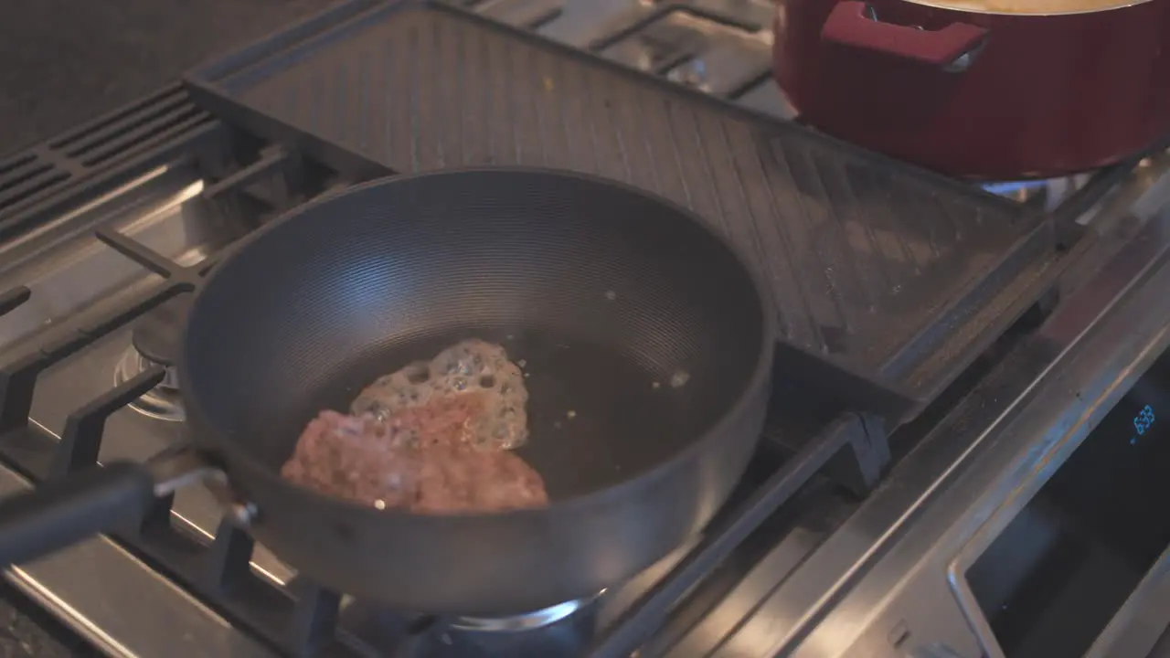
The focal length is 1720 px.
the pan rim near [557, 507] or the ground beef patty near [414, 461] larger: pan rim
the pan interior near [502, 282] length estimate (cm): 28.6
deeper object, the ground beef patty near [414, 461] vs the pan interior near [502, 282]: pan interior
